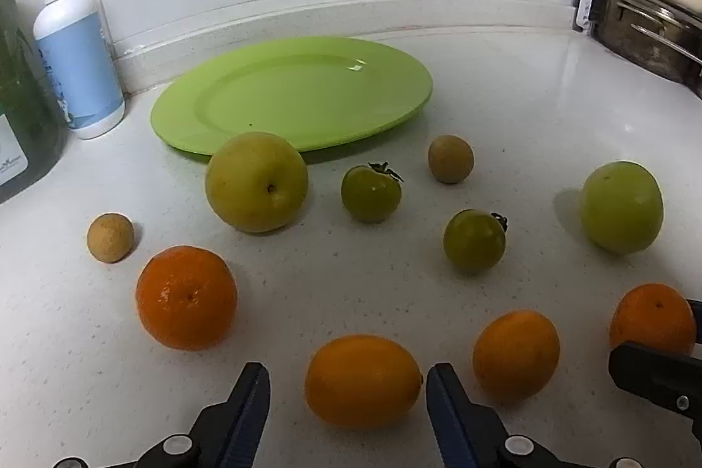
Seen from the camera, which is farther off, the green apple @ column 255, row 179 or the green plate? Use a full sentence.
Of the green apple @ column 255, row 179 and the green plate, the one with the larger depth is the green plate.
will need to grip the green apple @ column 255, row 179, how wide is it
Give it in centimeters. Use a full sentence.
The width of the green apple @ column 255, row 179 is 4.7 centimetres.
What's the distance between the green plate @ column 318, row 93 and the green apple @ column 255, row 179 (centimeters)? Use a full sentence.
The distance of the green plate @ column 318, row 93 from the green apple @ column 255, row 179 is about 16.2 centimetres.
